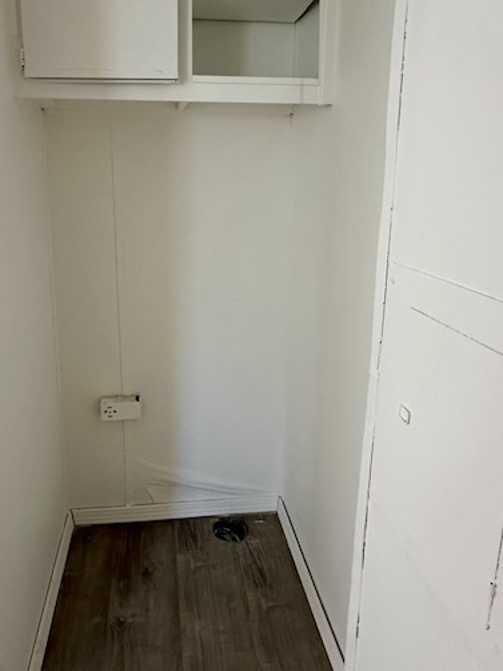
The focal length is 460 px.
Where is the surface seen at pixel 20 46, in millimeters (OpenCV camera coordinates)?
(-621, -778, 1056)

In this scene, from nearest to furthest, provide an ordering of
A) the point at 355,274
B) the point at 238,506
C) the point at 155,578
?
the point at 355,274 < the point at 155,578 < the point at 238,506

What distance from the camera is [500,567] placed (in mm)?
686

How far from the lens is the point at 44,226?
58.6 inches

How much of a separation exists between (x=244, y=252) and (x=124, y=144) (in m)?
0.61

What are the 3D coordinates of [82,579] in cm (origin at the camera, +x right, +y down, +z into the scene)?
(-62, 84, 175)

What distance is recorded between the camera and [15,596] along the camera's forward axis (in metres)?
1.25

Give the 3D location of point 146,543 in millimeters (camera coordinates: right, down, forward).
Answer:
(-429, 785, 1929)

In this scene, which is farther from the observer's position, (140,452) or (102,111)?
(140,452)

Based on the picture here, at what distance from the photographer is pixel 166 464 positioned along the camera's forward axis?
199 centimetres

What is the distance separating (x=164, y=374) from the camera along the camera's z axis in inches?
73.2

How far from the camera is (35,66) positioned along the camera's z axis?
106cm

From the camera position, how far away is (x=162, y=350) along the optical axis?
1.82 m

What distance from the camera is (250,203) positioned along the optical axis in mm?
1694

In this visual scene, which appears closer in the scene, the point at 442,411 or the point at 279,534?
the point at 442,411

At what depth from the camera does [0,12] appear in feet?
3.15

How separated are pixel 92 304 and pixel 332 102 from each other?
111cm

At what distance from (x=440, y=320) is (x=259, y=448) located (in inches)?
55.1

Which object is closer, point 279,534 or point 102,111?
point 102,111

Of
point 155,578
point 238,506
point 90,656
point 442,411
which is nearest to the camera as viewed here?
point 442,411

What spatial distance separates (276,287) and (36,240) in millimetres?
912

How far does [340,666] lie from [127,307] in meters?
1.27

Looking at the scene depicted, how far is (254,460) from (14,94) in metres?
1.64
